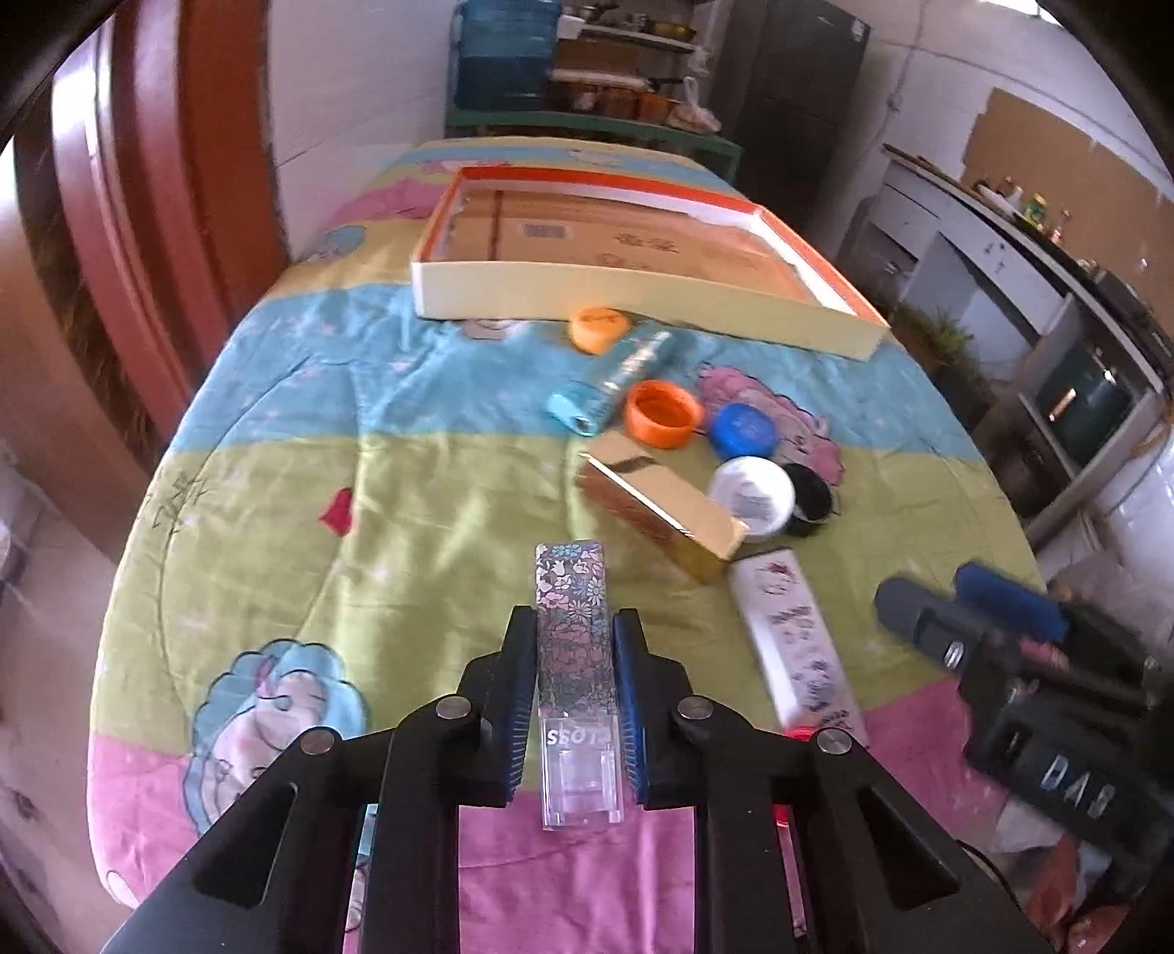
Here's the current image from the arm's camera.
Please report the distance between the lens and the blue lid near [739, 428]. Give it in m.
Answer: 0.180m
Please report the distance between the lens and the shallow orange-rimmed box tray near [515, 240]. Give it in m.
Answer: 0.273m
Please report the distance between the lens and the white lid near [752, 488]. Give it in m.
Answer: 0.159m
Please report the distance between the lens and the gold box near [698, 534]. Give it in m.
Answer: 0.141m
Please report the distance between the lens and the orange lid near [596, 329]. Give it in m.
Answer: 0.208m
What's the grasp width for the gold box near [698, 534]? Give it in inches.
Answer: 0.9in
